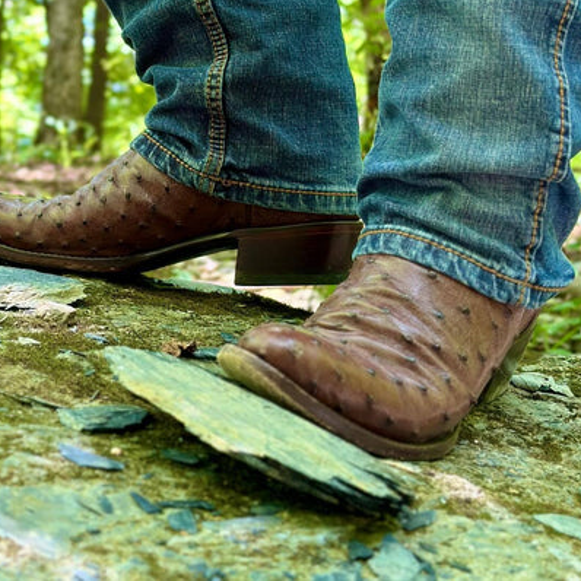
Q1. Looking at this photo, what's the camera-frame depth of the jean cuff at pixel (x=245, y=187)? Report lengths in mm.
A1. Looks like 1011mm.

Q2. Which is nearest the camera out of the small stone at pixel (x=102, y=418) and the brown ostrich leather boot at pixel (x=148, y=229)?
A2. The small stone, it seems.

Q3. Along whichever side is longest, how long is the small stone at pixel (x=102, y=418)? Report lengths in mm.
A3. Approximately 50mm.

